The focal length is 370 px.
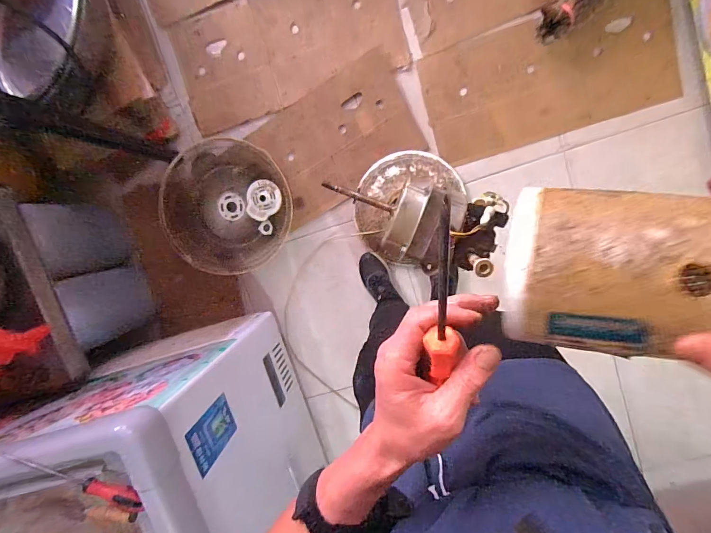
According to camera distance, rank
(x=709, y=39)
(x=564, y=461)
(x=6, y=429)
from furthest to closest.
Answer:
(x=709, y=39), (x=6, y=429), (x=564, y=461)

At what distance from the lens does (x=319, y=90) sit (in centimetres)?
127.9

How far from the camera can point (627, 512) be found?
302 mm

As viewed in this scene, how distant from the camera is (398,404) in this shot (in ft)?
0.916

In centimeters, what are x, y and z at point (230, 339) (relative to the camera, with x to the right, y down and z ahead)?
(-34.6, 20.1, 102.8)

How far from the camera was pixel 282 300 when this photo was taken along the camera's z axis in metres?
1.358

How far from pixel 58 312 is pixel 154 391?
463 mm

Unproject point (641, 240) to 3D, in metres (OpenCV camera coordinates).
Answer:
(0.168, -0.015, 0.222)

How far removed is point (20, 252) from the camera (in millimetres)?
962

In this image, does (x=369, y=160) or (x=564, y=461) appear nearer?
(x=564, y=461)

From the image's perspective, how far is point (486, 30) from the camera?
3.752 feet

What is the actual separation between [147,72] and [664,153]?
5.318ft

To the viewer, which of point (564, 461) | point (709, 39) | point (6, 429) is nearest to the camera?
point (564, 461)

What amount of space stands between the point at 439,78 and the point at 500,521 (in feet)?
3.962

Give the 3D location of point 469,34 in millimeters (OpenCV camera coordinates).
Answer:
(345, -707, 1153)

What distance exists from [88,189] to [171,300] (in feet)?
1.591

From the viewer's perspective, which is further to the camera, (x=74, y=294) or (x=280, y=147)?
(x=280, y=147)

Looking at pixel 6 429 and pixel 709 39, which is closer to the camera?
pixel 6 429

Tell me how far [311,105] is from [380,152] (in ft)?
0.957

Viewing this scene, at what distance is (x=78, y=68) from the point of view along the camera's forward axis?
3.396 feet

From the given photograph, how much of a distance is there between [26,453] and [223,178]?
896 millimetres

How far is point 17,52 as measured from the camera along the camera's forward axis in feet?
3.791

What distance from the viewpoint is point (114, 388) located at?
911mm
